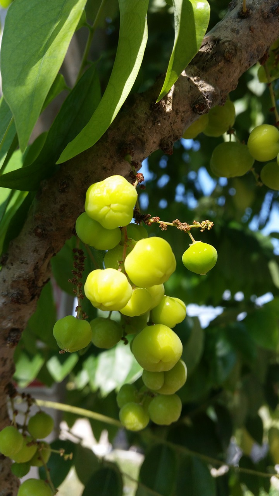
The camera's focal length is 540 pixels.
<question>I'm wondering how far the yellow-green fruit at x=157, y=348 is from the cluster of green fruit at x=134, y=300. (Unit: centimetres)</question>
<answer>2.5</answer>
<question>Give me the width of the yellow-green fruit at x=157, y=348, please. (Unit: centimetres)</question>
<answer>2.0</answer>
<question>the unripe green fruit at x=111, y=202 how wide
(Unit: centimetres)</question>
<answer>1.9</answer>
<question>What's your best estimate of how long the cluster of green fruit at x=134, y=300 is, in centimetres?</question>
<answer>10.0</answer>
